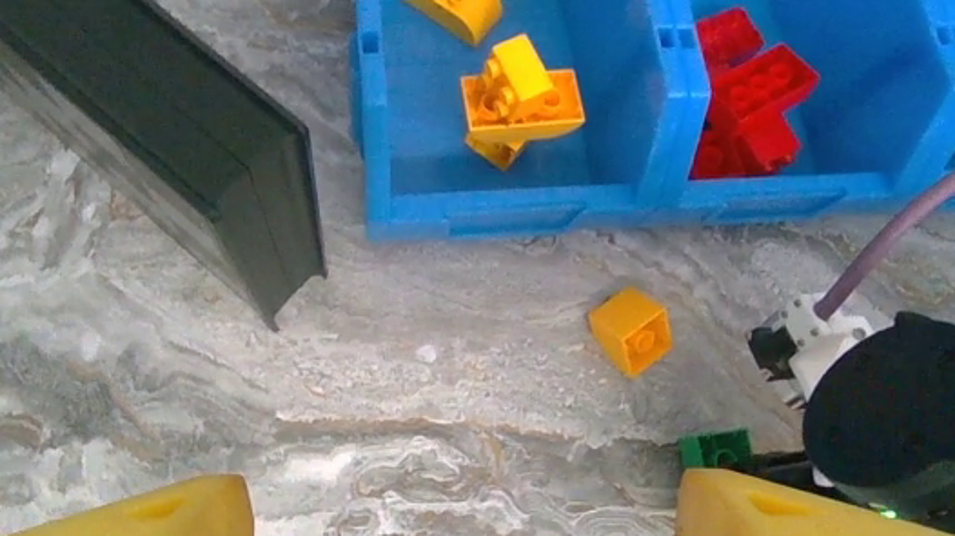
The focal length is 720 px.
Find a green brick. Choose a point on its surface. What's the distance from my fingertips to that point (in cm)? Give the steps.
Where the fingertips would meet: pixel (461, 512), depth ≈ 9.3 cm
Green brick: pixel (719, 447), depth ≈ 37.4 cm
Forward = object depth - fingertip depth = 37.4 - 9.3 = 28.1 cm
Right of the fingertips ≈ 14.0 cm
Down from the fingertips ≈ 7.2 cm
Distance = √(forward² + right² + down²) = √(28.1² + 14.0² + 7.2²) = 32.2 cm
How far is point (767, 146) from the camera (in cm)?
42.1
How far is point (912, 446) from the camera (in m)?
0.186
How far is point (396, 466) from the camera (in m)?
0.373
